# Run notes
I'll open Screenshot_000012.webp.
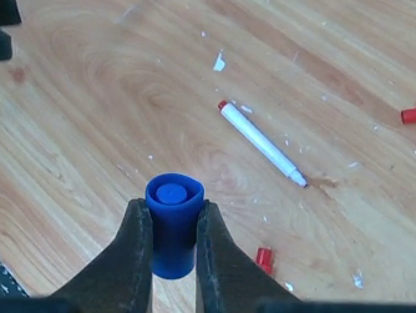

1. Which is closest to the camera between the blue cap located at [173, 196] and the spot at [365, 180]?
The blue cap located at [173, 196]
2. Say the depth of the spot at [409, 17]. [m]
Roughly 0.340 m
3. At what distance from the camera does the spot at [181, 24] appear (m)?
Roughly 0.378 m
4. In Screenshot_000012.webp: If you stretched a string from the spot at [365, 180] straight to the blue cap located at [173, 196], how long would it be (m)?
Roughly 0.219 m
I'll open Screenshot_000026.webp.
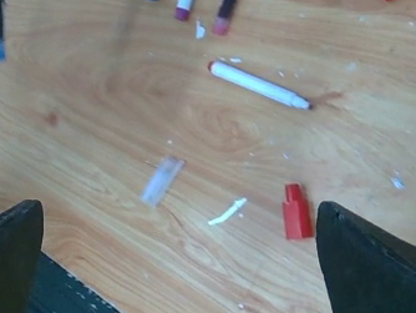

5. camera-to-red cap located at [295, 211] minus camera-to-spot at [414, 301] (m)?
Roughly 0.207 m
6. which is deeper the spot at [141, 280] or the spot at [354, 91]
The spot at [141, 280]
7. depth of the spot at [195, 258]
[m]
Roughly 0.346 m
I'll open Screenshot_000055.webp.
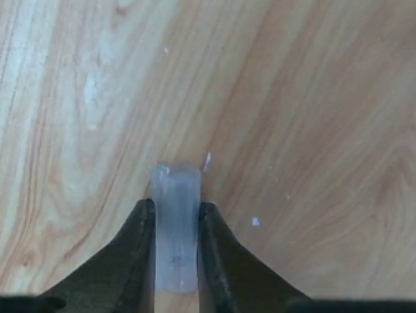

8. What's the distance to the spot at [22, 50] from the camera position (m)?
Roughly 0.133 m
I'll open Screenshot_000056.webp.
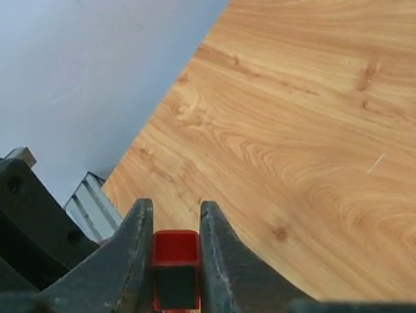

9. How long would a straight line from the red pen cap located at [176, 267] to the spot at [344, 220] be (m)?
Roughly 0.310 m
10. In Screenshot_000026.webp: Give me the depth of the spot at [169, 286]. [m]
Roughly 0.355 m
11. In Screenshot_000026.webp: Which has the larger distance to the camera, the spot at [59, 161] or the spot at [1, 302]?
The spot at [59, 161]
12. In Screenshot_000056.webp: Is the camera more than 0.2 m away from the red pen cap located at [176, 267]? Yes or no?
No
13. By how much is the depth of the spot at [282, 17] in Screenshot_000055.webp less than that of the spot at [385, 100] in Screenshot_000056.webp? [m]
0.308 m
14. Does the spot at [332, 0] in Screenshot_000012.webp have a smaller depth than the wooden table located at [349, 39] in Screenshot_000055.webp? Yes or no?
No
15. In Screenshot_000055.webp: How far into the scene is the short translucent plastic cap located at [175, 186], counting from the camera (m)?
Roughly 0.148 m
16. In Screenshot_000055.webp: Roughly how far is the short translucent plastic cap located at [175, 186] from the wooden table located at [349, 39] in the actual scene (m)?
Roughly 0.065 m
